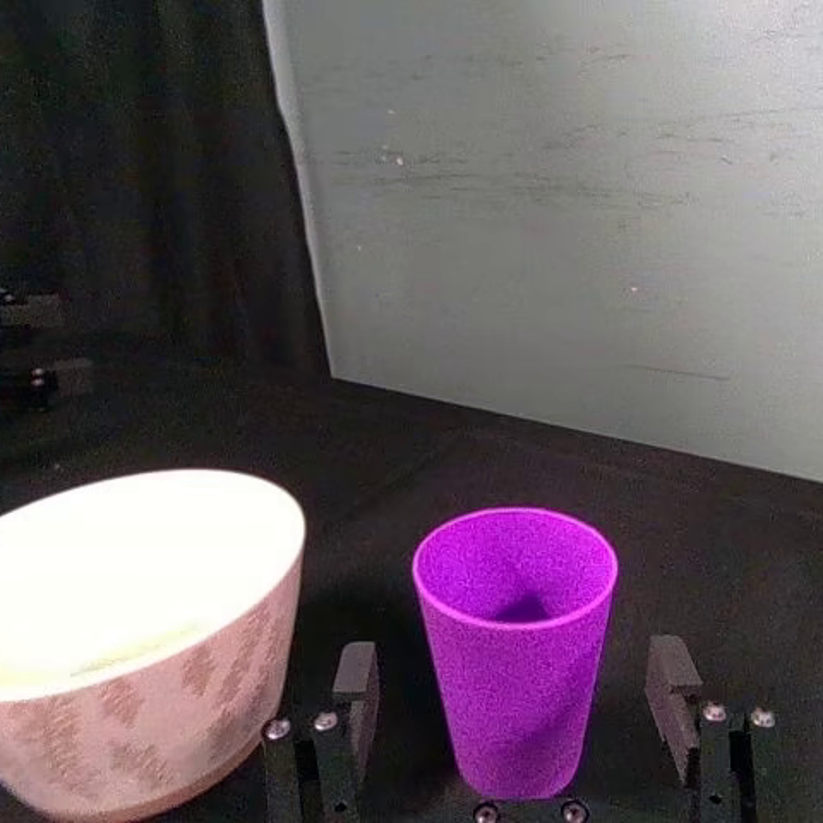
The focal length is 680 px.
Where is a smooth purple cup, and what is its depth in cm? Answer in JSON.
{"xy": [515, 583], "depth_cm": 24.7}
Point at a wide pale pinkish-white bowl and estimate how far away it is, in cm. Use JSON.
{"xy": [108, 626], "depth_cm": 28.4}
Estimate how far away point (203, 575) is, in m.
0.297
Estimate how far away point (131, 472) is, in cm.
47.6
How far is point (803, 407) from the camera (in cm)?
69.1
